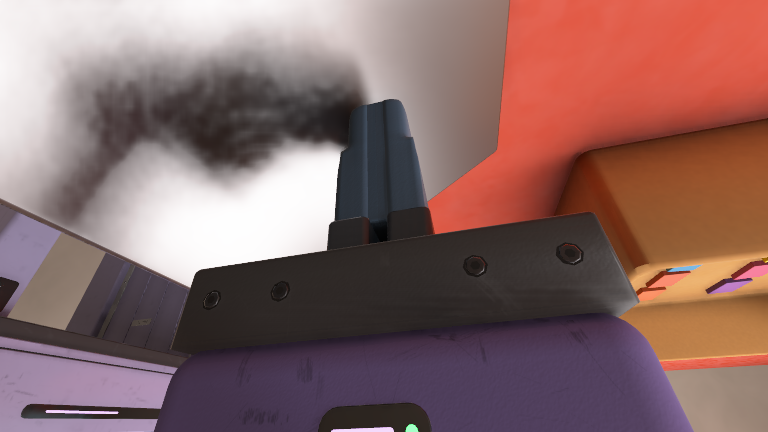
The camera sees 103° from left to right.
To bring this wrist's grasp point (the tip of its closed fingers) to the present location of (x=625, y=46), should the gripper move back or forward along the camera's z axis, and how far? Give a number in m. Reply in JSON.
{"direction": "forward", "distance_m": 0.081}

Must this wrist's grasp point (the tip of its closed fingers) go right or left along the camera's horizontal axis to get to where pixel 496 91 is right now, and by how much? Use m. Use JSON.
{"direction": "right", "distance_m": 0.061}

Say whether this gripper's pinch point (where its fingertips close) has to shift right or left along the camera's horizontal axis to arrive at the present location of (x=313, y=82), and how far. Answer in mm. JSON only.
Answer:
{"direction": "left", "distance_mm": 26}

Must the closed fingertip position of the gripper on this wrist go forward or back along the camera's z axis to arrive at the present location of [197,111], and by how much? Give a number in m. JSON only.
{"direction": "back", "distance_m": 0.034}

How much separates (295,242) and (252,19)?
0.10 meters

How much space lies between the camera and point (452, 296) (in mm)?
60

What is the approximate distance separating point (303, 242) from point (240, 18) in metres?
0.10

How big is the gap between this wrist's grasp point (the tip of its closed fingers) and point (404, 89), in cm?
2.5

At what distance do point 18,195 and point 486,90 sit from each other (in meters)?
0.18

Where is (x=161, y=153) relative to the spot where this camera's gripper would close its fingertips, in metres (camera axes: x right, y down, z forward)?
(-0.070, 0.012, -0.032)

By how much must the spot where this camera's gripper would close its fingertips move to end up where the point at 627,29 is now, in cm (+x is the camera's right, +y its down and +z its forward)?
(15.7, -8.9, 7.2)

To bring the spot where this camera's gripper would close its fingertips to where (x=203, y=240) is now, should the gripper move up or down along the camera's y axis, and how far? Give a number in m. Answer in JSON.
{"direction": "down", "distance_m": 0.041}

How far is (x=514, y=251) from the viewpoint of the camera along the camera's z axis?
0.06 meters

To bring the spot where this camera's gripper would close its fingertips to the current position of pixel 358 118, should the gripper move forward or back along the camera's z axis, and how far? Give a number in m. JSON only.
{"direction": "back", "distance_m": 0.020}

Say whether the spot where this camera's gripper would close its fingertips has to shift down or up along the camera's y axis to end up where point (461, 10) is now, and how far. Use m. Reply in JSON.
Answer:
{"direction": "up", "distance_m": 0.052}

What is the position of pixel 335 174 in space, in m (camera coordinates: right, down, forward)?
(-0.022, -0.019, 0.141)

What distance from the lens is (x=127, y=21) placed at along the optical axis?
0.241 feet

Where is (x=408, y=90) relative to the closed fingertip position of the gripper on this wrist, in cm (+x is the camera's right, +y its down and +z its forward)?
(1.0, -2.3, 0.7)

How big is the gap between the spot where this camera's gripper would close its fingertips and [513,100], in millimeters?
163

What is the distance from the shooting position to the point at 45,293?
53.60 inches
